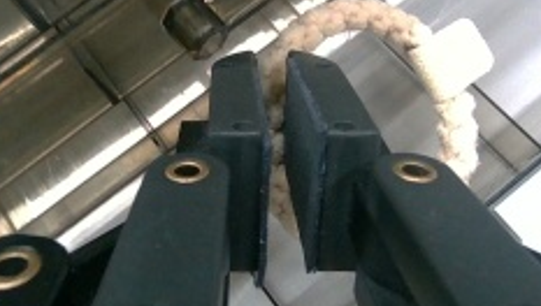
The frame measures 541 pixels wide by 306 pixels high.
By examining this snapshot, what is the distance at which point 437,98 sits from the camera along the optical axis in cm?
10.9

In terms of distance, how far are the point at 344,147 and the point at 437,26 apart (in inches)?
3.75

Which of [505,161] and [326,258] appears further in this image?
[505,161]

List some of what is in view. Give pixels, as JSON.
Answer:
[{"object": "rope ring", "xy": [426, 54]}]

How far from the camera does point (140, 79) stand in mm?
114

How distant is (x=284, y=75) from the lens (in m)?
0.10

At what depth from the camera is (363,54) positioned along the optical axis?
0.509ft

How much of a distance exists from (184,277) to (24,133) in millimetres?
65

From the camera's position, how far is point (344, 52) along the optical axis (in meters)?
0.16

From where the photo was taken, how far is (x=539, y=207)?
14.0 cm

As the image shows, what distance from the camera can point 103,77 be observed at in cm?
10.5

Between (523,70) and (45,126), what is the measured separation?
0.431 ft

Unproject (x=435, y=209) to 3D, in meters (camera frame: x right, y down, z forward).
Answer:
(0.021, 0.007, 0.068)

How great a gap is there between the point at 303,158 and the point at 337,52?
0.248 ft

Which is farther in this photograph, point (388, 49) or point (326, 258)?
point (388, 49)

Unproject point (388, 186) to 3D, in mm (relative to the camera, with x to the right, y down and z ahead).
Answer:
(16, 5, 72)

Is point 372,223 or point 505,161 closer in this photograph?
point 372,223

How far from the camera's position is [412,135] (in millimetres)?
146
